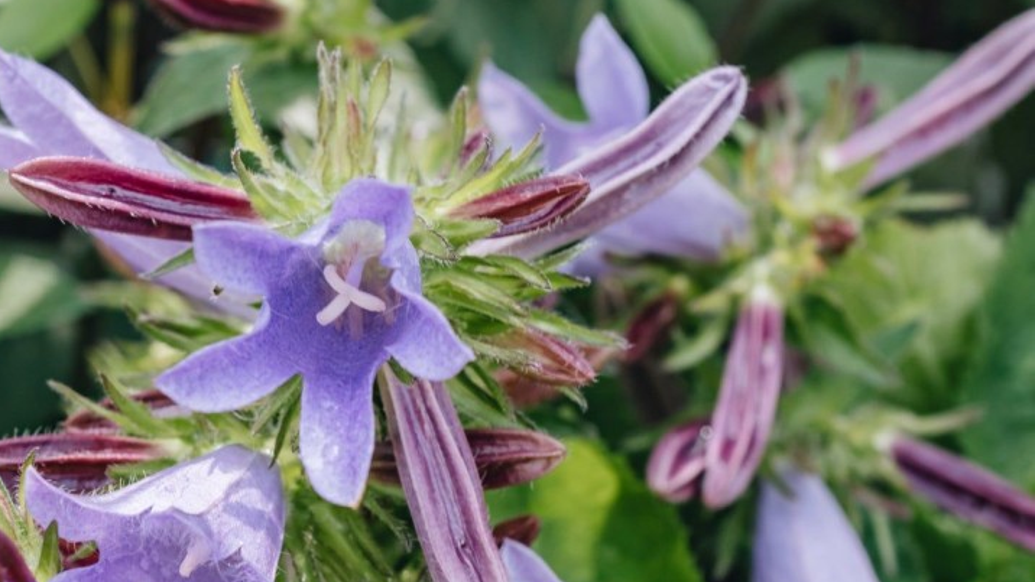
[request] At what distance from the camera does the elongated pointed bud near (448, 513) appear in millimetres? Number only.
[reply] 390
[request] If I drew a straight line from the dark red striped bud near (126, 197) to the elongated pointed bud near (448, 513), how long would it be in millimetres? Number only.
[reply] 57
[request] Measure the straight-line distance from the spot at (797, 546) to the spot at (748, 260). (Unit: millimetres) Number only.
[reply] 49
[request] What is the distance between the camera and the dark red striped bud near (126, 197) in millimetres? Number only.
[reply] 389
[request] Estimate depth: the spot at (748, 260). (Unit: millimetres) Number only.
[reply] 520
